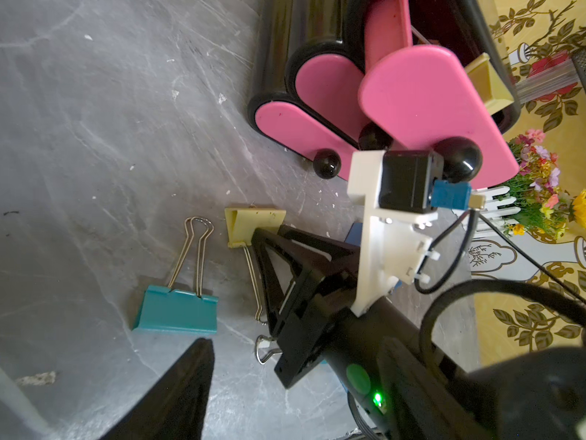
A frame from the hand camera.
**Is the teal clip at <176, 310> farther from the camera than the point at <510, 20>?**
no

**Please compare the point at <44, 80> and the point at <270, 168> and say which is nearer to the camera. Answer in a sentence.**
I'd say the point at <44, 80>.

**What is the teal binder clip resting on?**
The teal binder clip is on a grey marbled surface.

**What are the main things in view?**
Binder clips, pink drawers, robot arm, flowers

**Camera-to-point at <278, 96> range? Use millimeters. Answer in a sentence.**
Its depth is about 204mm.

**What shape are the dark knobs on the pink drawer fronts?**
The knobs are round, like balls.

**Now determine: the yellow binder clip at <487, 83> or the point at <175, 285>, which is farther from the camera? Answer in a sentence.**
It would be the point at <175, 285>.

